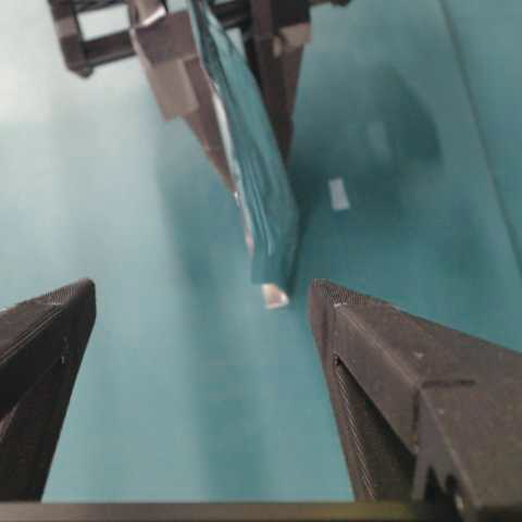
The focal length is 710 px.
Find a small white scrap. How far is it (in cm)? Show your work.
Position in the image: (338, 195)
Opposite edges: (336, 179), (341, 210)
Size in the image = √((341 − 336)² + (210 − 179)²) = 31 px
Actual size ≈ 1.9 cm
Depth = focal length × actual size ÷ size in the image = 710 × 1.9 ÷ 31 = 43.5 cm
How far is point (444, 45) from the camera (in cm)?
41.6
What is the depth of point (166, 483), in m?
0.376
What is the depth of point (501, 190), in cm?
39.3
